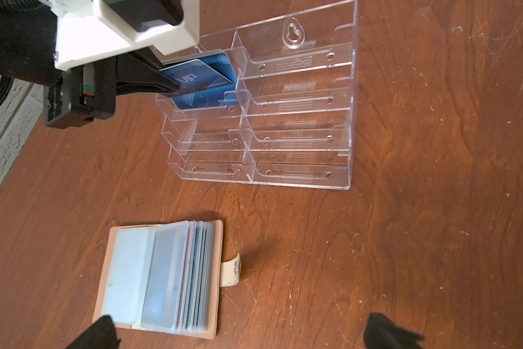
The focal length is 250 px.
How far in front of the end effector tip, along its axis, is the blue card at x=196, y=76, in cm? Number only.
20.1
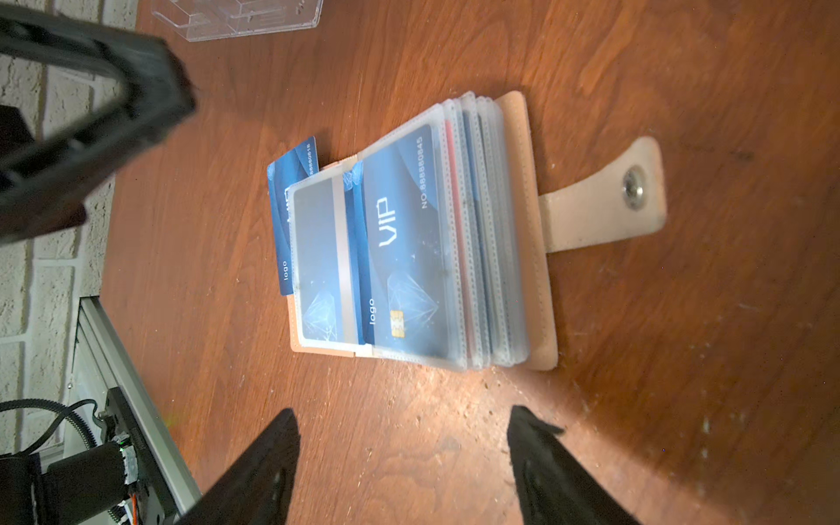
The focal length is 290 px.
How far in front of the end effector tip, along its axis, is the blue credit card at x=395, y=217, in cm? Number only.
5.5
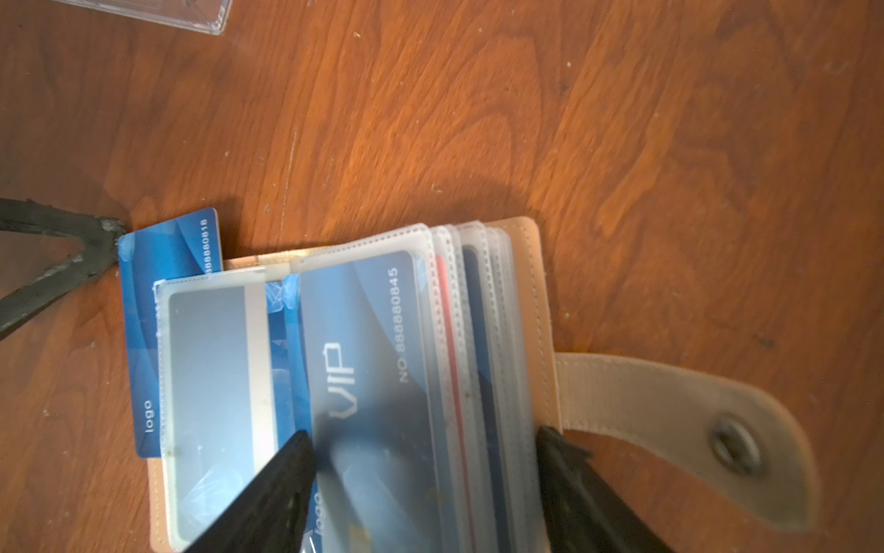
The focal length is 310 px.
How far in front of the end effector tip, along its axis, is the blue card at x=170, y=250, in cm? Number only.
4.9
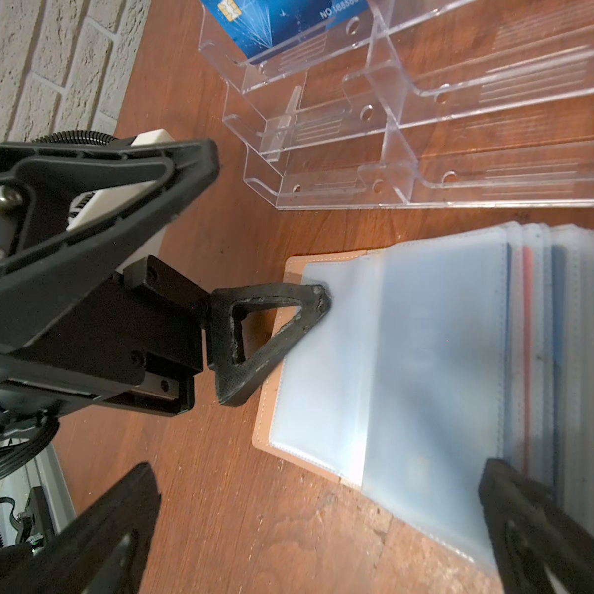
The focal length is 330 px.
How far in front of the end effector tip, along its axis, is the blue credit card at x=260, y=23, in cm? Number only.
13.5
